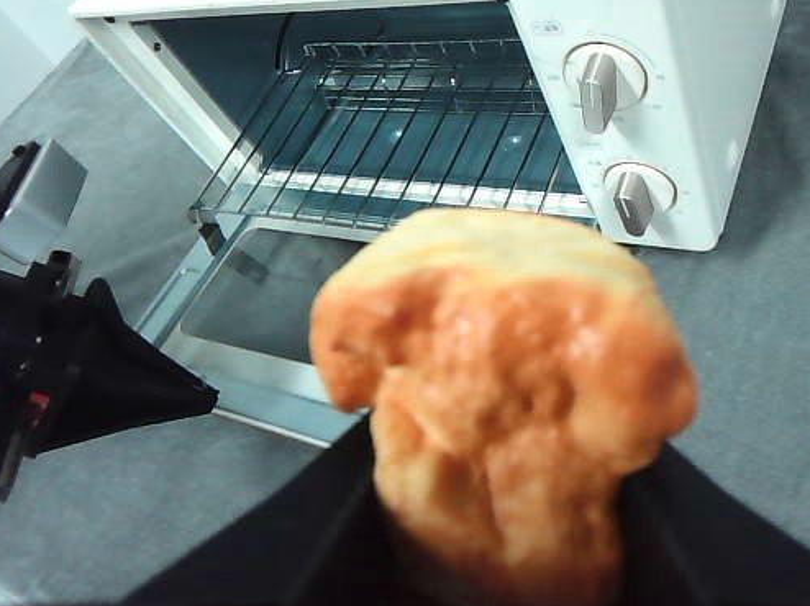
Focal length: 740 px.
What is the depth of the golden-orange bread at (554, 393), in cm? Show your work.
Actual size ≈ 3.8 cm
Opposite edges: (374, 473), (680, 339)
Apparent size = √((680 - 374)² + (473 - 339)²) = 334 px
Depth = focal length · actual size / apparent size = 740 · 3.8 / 334 = 8.4 cm
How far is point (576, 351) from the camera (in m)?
0.079
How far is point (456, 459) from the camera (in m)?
0.080
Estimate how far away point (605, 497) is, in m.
0.084
